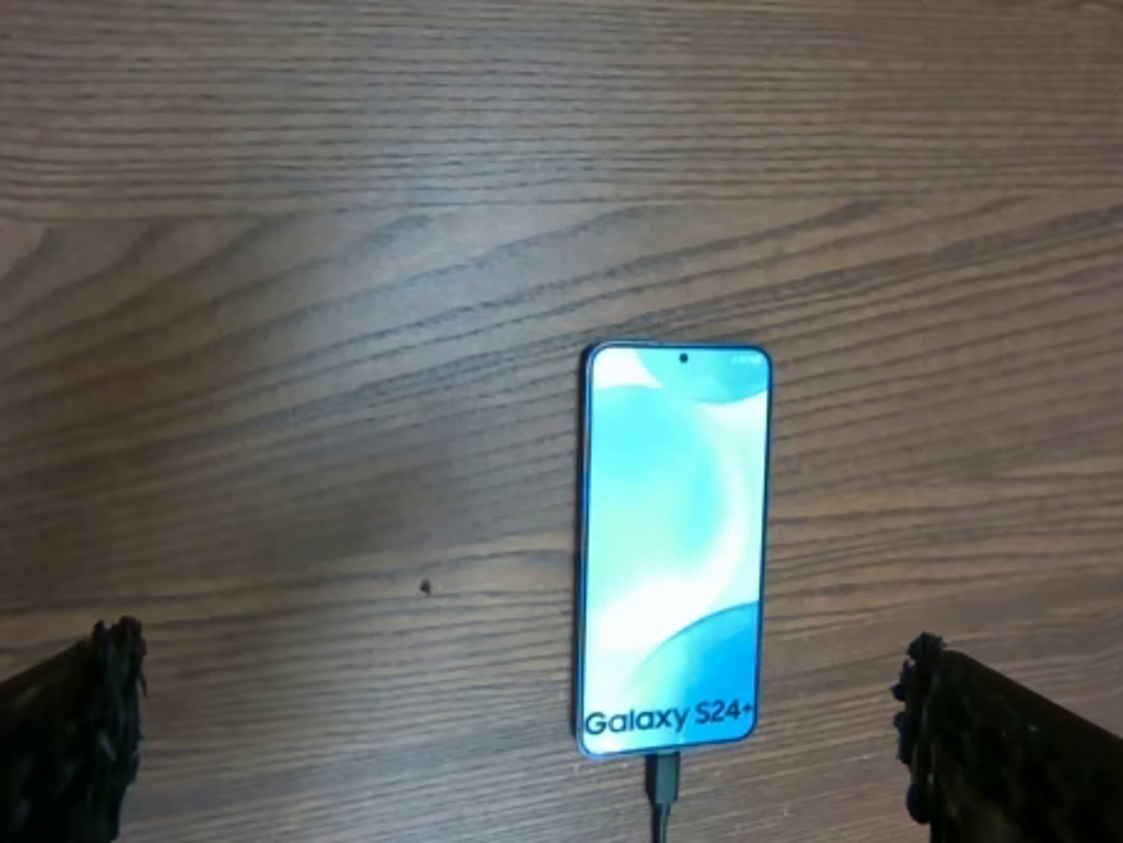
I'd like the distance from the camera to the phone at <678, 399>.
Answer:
Roughly 302 mm.
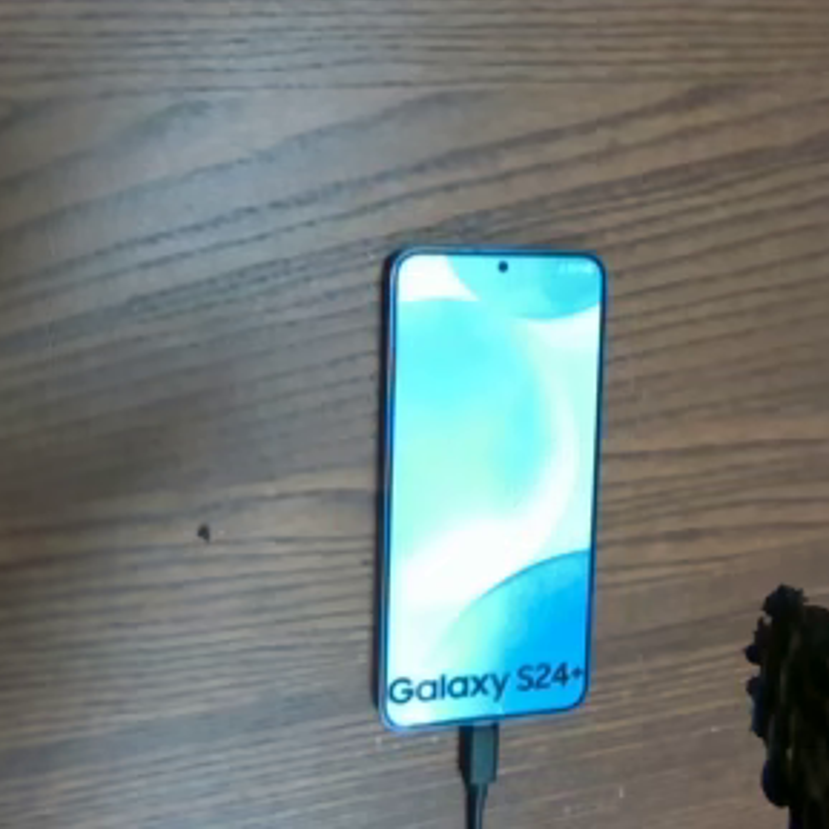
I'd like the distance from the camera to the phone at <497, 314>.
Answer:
Roughly 302 mm.
